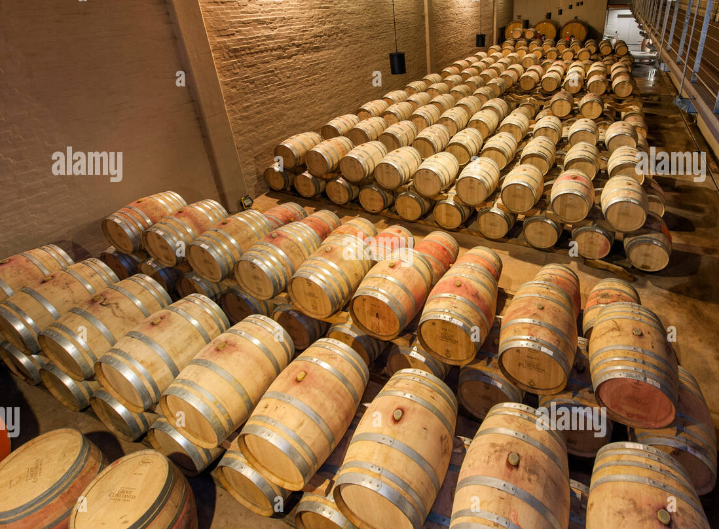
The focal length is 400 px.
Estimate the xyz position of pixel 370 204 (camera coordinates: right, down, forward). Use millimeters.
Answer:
(235, -1182, 7952)

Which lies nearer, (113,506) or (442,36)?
(113,506)

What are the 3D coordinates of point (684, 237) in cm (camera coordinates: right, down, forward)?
(547, -45, 640)

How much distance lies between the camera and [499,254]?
262 inches

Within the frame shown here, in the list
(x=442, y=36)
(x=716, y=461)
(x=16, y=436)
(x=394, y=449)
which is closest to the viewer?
(x=394, y=449)

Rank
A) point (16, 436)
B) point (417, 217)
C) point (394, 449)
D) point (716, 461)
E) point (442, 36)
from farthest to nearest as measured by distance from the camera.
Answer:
point (442, 36) > point (417, 217) > point (16, 436) > point (716, 461) > point (394, 449)

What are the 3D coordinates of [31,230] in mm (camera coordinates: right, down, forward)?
(-4592, -460, 5817)

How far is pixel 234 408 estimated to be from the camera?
3.27 m

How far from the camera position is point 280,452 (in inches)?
113

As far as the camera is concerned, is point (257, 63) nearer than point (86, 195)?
No

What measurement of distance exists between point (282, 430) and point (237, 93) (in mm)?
7256

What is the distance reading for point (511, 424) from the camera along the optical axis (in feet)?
8.55

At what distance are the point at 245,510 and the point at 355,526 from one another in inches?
49.4

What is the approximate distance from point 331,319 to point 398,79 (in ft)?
37.7

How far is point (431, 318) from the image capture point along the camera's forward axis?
11.3 ft

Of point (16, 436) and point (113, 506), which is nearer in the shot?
point (113, 506)

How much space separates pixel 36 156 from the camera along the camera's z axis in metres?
5.70

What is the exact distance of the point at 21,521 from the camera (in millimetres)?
2912

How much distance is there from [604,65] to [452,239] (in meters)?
11.2

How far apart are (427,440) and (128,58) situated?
7.07 meters

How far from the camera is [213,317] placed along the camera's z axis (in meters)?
4.05

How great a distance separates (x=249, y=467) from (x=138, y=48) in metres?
6.60

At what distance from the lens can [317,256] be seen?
4.39 m
